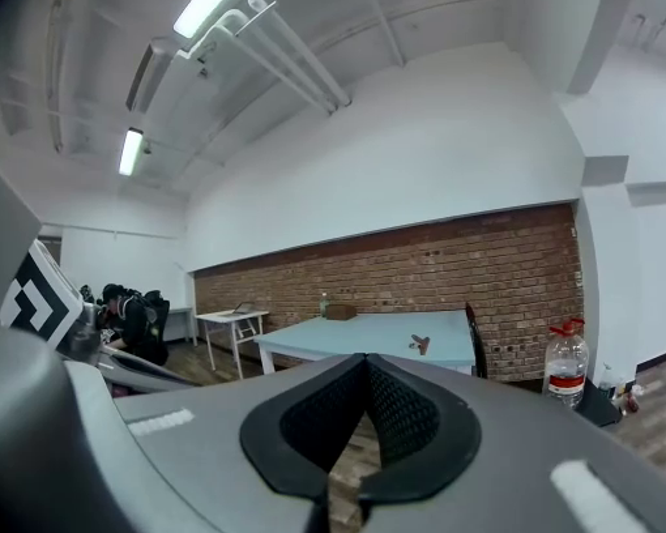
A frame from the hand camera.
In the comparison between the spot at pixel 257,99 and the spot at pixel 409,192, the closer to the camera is the spot at pixel 409,192.
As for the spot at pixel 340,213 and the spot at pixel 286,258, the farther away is the spot at pixel 286,258.
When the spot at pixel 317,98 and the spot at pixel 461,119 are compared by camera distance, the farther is the spot at pixel 317,98.
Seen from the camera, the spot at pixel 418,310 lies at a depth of 1.37 m.
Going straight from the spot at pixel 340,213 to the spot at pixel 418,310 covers 1.00 m.
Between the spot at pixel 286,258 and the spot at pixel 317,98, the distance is 1.65 m.
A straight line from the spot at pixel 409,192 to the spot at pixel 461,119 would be 0.71 m long.
